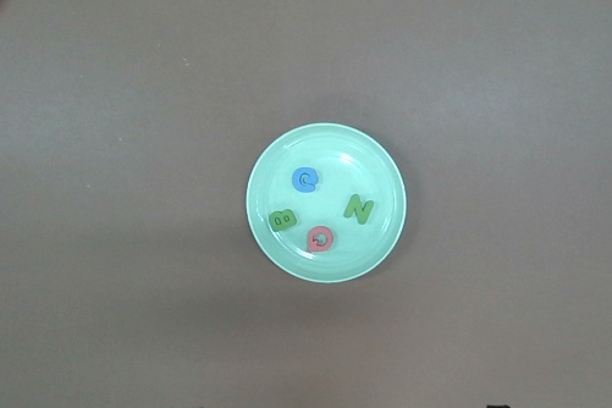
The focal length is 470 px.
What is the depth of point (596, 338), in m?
0.638
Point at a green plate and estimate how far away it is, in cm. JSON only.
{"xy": [327, 203], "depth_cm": 60.8}
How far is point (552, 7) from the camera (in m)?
0.564
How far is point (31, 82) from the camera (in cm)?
59.1
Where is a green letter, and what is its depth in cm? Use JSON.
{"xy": [354, 207], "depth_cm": 60.7}
